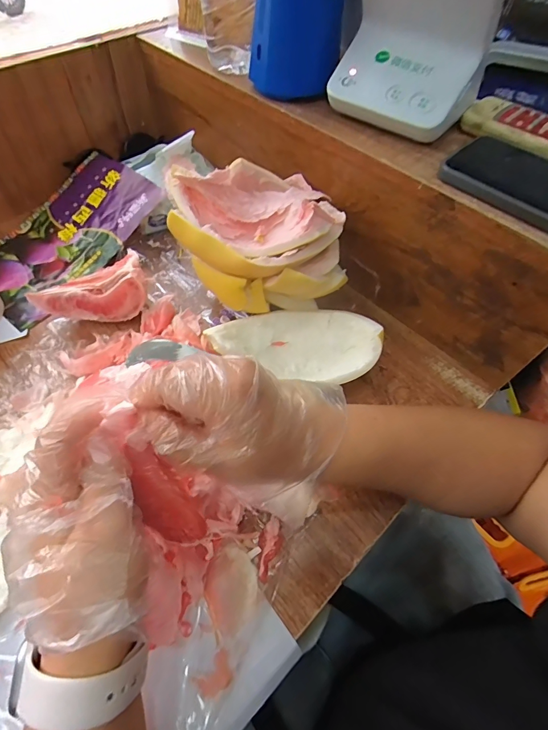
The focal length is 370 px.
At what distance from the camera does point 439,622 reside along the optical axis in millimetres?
435

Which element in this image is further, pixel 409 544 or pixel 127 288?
pixel 409 544

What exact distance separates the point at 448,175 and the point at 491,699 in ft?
1.140

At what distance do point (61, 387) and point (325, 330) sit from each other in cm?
26.7

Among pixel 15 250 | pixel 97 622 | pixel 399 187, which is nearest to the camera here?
pixel 97 622

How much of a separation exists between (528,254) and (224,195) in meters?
0.255

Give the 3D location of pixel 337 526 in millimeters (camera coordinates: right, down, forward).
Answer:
(52, 132, 301)

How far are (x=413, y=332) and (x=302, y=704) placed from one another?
0.459 metres

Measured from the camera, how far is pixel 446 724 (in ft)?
0.681

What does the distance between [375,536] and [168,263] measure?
36.5 centimetres

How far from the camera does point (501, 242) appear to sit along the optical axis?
0.283 metres

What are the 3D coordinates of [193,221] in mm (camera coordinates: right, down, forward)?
(-70, -125, 320)

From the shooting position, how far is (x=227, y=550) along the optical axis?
27.9 centimetres

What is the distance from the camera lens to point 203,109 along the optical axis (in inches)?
17.54

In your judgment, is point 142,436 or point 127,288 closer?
point 142,436

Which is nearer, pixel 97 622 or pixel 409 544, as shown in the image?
pixel 97 622

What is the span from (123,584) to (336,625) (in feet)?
1.433

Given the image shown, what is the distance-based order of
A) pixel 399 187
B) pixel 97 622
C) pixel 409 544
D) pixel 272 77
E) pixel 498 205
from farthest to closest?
pixel 409 544 > pixel 272 77 > pixel 399 187 > pixel 498 205 > pixel 97 622

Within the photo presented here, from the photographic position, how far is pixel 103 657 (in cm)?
17.6

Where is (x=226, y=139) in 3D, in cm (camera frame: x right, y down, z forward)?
(-5.9, -27.8, 45.3)

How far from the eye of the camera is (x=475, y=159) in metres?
0.434

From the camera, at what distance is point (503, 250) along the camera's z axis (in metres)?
0.285

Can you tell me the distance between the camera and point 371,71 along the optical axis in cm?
32.5
